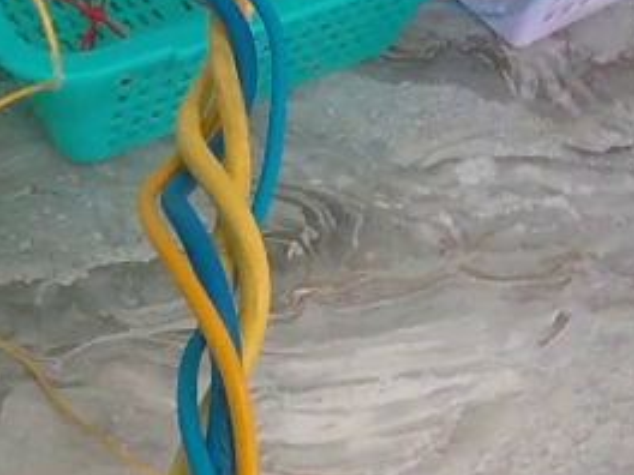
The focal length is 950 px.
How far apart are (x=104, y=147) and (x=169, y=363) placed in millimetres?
109

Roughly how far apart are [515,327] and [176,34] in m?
0.20

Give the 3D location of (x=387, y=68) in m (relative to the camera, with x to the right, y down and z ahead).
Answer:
(0.037, -0.092, 0.520)

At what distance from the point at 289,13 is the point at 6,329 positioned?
0.18 m

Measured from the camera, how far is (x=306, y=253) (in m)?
0.44

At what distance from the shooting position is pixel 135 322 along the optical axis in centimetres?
40.4

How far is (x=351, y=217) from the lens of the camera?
458mm

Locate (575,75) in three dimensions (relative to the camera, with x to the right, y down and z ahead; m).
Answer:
(0.141, -0.090, 0.542)

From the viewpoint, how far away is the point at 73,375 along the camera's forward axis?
15.12 inches

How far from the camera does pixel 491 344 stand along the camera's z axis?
43.1 centimetres

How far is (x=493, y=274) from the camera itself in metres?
0.45

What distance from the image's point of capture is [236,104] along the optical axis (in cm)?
10.3

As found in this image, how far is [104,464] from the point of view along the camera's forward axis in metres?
0.37
